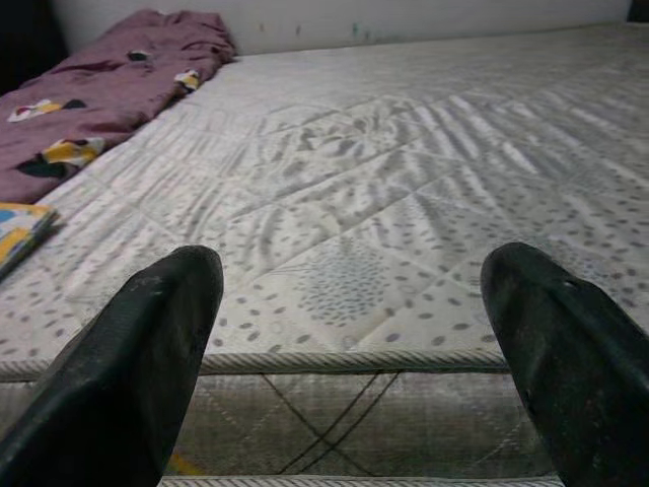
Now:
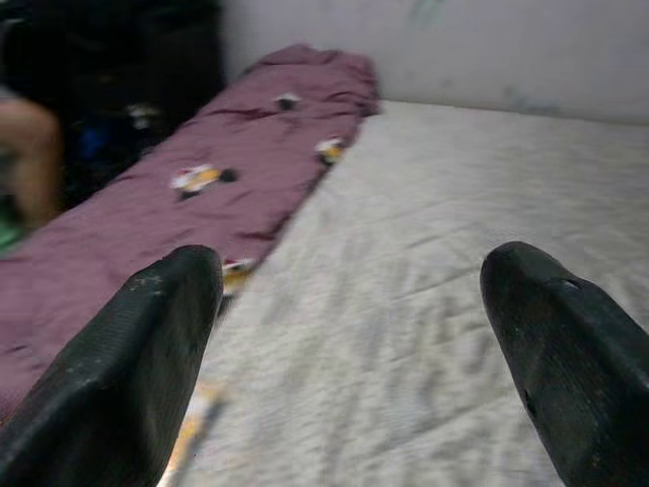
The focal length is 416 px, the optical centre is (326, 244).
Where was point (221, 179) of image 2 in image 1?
[65, 107]
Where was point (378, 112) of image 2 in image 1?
[235, 60]
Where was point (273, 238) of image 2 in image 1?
[127, 132]
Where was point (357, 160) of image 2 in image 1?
[216, 84]
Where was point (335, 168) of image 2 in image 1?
[193, 92]
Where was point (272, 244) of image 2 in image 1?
[126, 134]
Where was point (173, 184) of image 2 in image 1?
[11, 119]
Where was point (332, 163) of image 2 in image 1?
[189, 89]
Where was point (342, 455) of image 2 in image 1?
[203, 225]
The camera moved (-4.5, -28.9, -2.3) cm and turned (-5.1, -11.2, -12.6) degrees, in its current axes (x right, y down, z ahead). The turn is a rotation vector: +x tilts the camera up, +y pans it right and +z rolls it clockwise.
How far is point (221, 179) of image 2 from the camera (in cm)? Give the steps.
Match in image 1: (65, 107)
Lens distortion: small
Corrected for the turn = (65, 107) rotated by (5.1, 11.2, 12.6) degrees = (196, 36)
Shift in y = 36 - 179 = -143 px
Pixels from centre = 36 - 244 = -208 px
Depth = (focal length · move down - pixels from centre · move ahead) / shift = (416 · (-28.9) - (-208) · (-2.3)) / (-143) = (-12022.4 - 478.4) / (-143) = -12500.8 / (-143) = 87.4 cm
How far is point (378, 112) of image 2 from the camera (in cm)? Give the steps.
Match in image 1: (235, 60)
Lens distortion: small
Corrected for the turn = (235, 60) rotated by (5.1, 11.2, 12.6) degrees = (362, 10)
Shift in y = 10 - 112 = -102 px
Pixels from centre = 10 - 244 = -234 px
Depth = (focal length · move down - pixels from centre · move ahead) / shift = (416 · (-28.9) - (-234) · (-2.3)) / (-102) = (-12022.4 - 538.2) / (-102) = -12560.6 / (-102) = 123.1 cm
